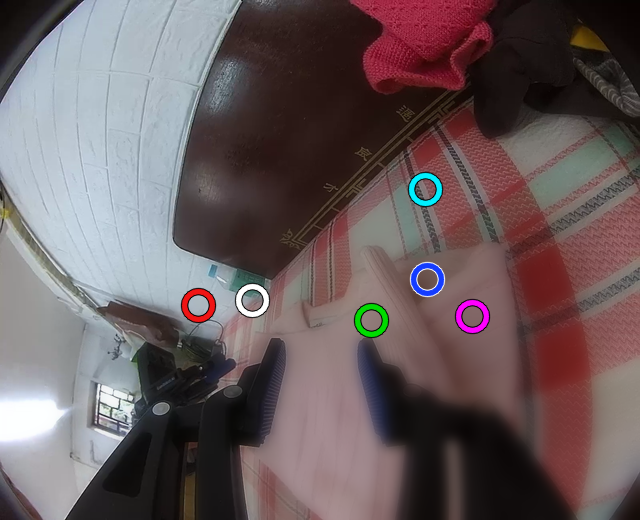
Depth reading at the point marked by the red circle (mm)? around 845 mm
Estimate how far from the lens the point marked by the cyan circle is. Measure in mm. around 209 mm
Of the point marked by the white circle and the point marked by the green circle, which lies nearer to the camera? the point marked by the green circle
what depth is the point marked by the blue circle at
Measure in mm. around 177 mm
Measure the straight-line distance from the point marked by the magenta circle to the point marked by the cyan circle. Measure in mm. around 144 mm
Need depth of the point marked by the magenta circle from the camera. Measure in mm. around 111 mm
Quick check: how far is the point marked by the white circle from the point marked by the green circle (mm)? around 564 mm
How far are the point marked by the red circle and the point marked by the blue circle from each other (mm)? around 868 mm
